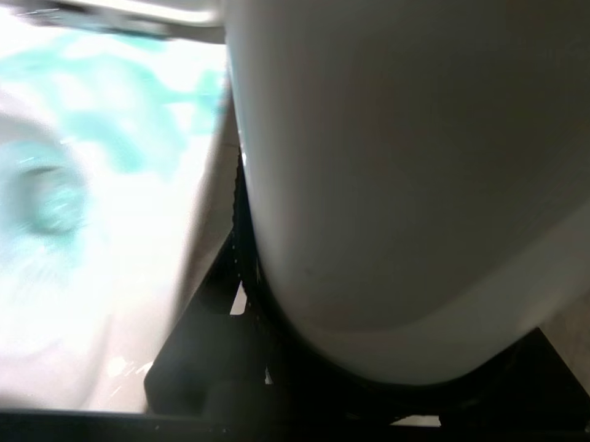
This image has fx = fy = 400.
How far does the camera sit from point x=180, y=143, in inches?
About 12.1in from the camera.
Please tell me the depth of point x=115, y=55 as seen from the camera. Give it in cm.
Roughly 29.3cm.
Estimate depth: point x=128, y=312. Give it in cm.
Somewhere near 32.5cm.
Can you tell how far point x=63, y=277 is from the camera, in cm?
I'd say 47.4cm.
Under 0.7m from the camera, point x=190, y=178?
Yes.
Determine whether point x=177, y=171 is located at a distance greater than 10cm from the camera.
Yes.
